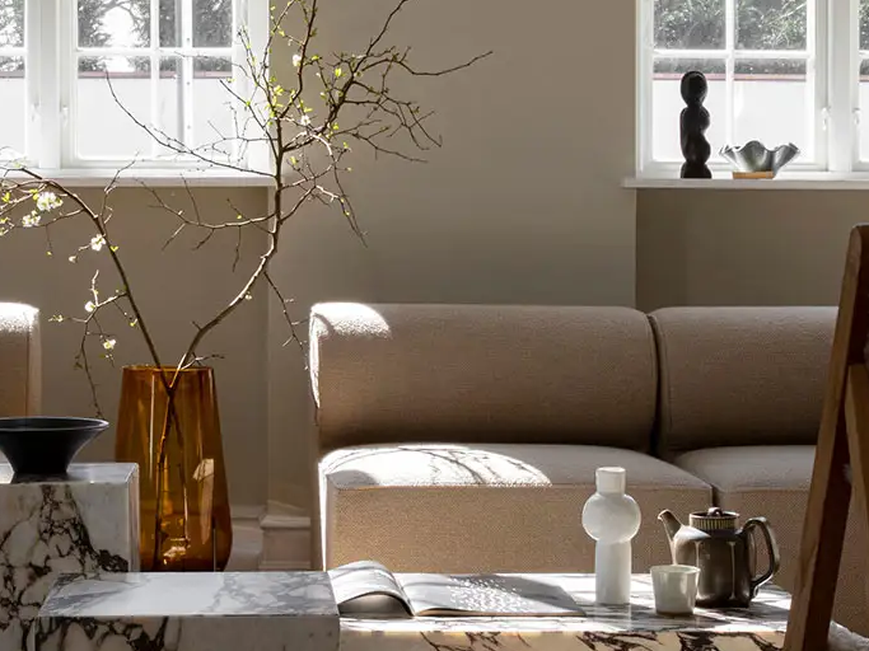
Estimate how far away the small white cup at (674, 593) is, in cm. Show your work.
Edge pixels: (674, 563), (674, 617)
Real span ≈ 9.8 cm
Span in the image = 617 - 563 = 54 px
Focal length ≈ 1570 px
Depth = focal length · real span / span in the image = 1570 · 9.8 / 54 = 284.9 cm
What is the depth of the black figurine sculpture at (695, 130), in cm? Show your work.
Edge pixels: (694, 70), (696, 178)
Real span ≈ 33.0 cm
Span in the image = √((696 - 694)² + (178 - 70)²) = 108 px
Depth = focal length · real span / span in the image = 1570 · 33.0 / 108 = 479.7 cm
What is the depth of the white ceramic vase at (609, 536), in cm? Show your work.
Edge pixels: (617, 466), (600, 605)
Real span ≈ 26.2 cm
Span in the image = √((617 - 600)² + (605 - 466)²) = 140 px
Depth = focal length · real span / span in the image = 1570 · 26.2 / 140 = 293.8 cm
